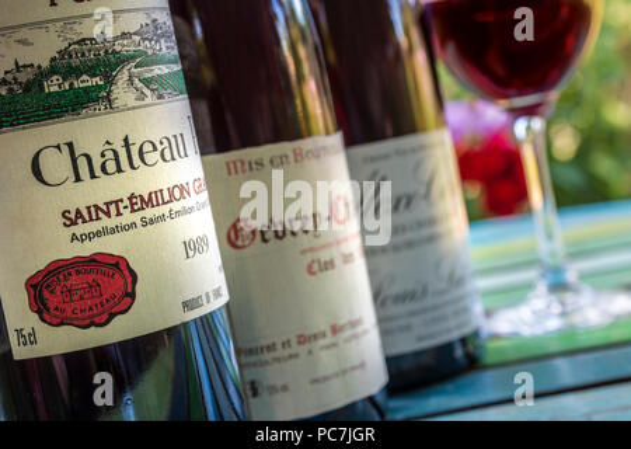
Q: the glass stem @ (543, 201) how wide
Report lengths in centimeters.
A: 1.0 cm
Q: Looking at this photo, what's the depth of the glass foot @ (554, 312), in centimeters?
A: 67.0 cm
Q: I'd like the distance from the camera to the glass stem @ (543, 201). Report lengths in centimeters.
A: 69.2 cm
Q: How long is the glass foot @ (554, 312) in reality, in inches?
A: 2.4 in
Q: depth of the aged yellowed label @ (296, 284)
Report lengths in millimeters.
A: 556 mm
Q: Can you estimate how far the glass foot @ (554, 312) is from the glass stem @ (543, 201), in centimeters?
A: 5.1 cm
